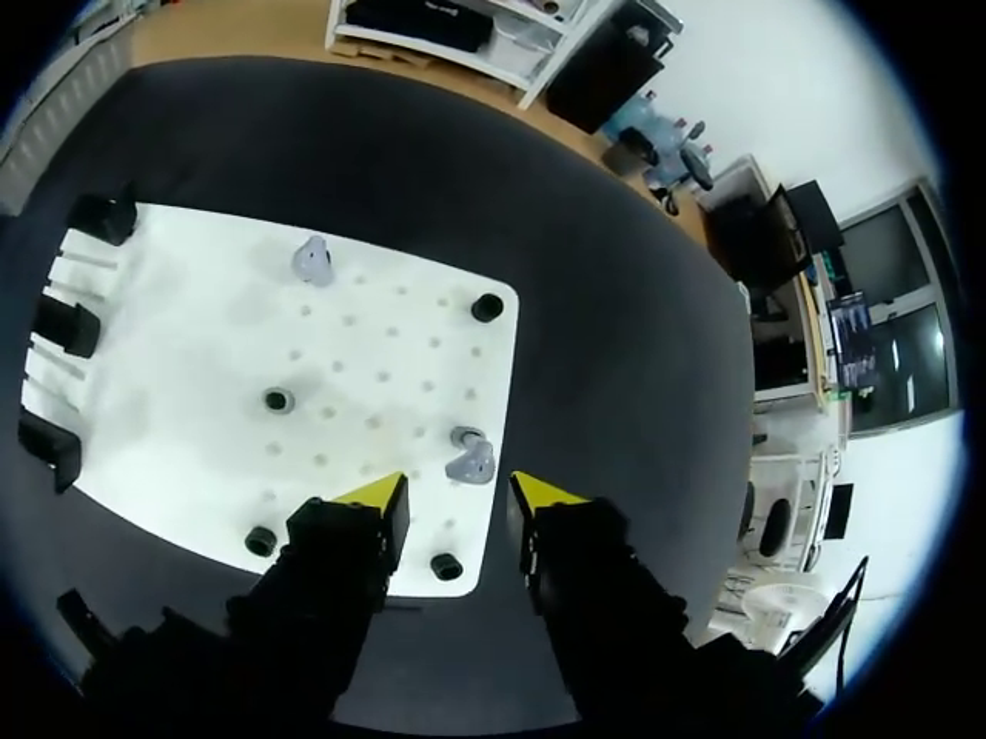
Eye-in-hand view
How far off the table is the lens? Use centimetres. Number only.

14.4

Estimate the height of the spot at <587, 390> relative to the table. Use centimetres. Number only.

0.0

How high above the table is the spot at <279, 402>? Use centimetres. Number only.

1.5

